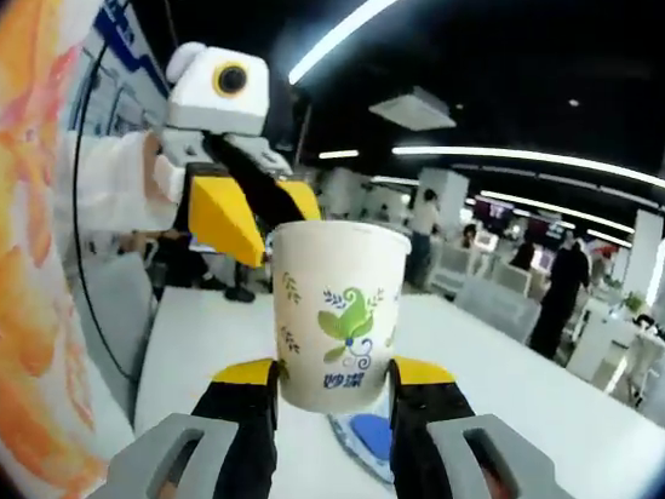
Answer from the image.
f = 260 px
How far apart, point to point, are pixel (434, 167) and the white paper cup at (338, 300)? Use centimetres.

532.6cm

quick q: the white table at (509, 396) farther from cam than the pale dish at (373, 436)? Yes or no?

yes

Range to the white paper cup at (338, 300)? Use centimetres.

8.7cm

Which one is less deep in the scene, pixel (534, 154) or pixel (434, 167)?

pixel (534, 154)

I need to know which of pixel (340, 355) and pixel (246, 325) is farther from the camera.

pixel (246, 325)

